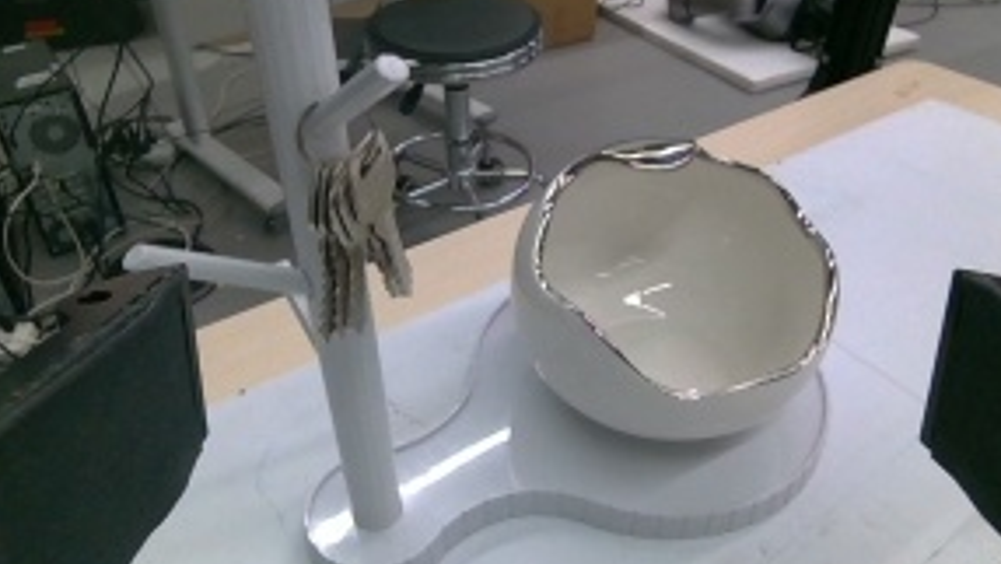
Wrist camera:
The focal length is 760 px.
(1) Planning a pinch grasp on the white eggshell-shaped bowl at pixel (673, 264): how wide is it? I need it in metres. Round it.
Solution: 0.13
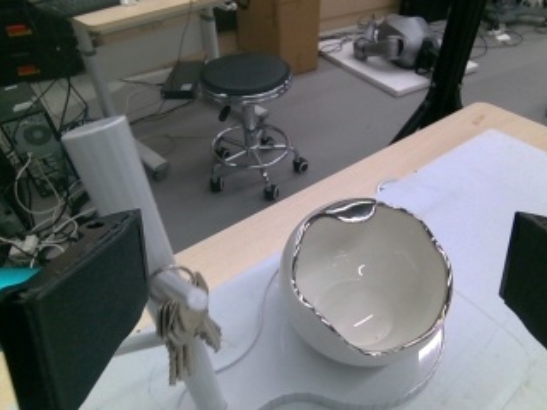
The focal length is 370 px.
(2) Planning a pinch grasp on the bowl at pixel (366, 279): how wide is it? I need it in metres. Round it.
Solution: 0.13
